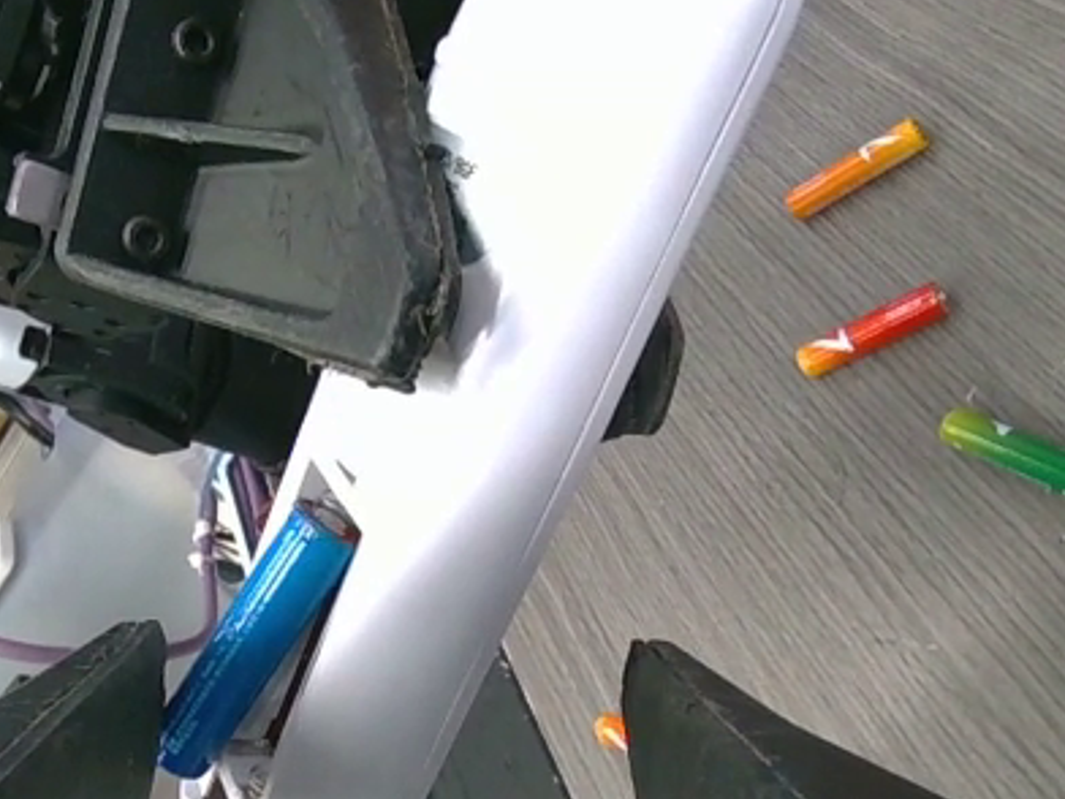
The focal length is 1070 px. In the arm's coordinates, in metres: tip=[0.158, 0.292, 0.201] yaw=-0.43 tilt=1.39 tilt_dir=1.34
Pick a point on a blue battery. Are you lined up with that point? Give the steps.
Blue battery: pixel (294, 577)
Where the gripper would land if lowered vertically: (391, 649)
Gap right in the image ≈ 0.003 m
Gap up in the image ≈ 0.006 m
Image right, in the arm's axes = (cos(yaw), sin(yaw)) = (cos(-0.43), sin(-0.43)) = (0.909, -0.417)
Image up, in the arm's axes = (-sin(yaw), cos(yaw)) = (0.417, 0.909)
Move = gap right × image right + gap up × image up = 0.003 × (0.909, -0.417) + 0.006 × (0.417, 0.909) = (0.005, 0.004) m
Target = tip + move = (0.158, 0.292) + (0.005, 0.004) = (0.163, 0.296) m
Distance to move = √(0.005² + 0.004²) = 0.006 m
Lined up (within 0.02 m)? 0.006 < 0.02, so yes
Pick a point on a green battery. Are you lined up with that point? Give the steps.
Green battery: pixel (971, 433)
Where the gripper would land if lowered vertically: (391, 649)
Gap right in the image ≈ 0.026 m
Gap up in the image ≈ 0.089 m
Image right, in the arm's axes = (cos(yaw), sin(yaw)) = (cos(-0.43), sin(-0.43)) = (0.909, -0.417)
Image up, in the arm's axes = (-sin(yaw), cos(yaw)) = (0.417, 0.909)
Move = gap right × image right + gap up × image up = 0.026 × (0.909, -0.417) + 0.089 × (0.417, 0.909) = (0.061, 0.070) m
Target = tip + move = (0.158, 0.292) + (0.061, 0.070) = (0.219, 0.362) m
Distance to move = √(0.061² + 0.070²) = 0.093 m
Lined up (within 0.02 m)? 0.093 ≥ 0.02, so no
